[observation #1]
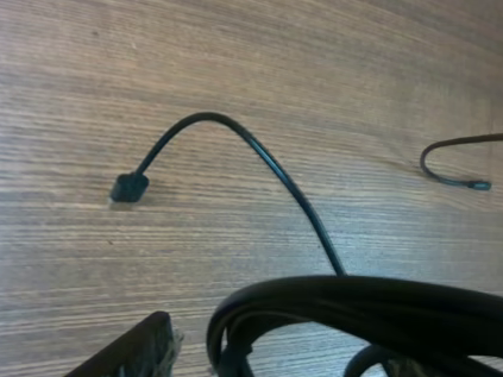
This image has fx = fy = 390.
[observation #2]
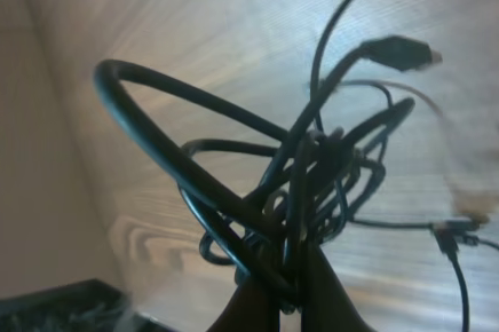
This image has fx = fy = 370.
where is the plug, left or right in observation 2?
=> Right.
